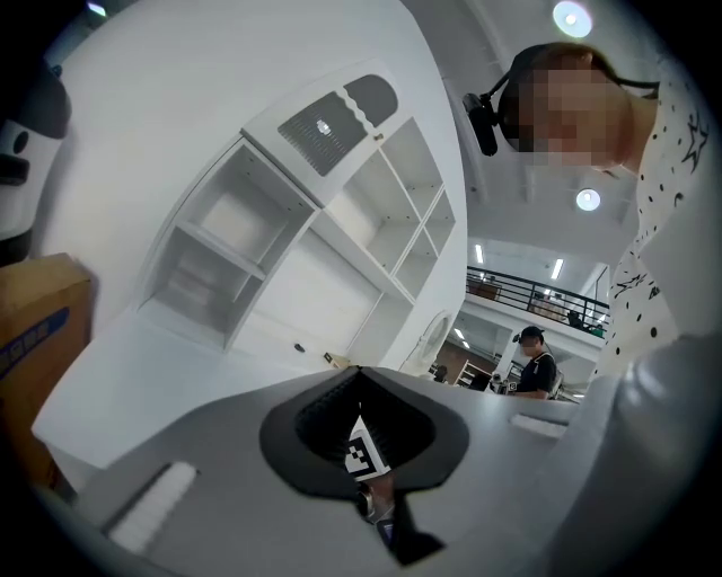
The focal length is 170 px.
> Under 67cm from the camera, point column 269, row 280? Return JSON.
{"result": true}
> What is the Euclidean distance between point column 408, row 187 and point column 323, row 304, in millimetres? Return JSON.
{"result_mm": 860}
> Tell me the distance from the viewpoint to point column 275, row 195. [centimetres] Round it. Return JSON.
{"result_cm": 49}
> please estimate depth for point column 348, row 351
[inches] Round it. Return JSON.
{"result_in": 40}
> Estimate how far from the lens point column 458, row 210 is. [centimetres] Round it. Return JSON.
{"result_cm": 149}
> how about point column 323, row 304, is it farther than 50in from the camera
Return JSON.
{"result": false}
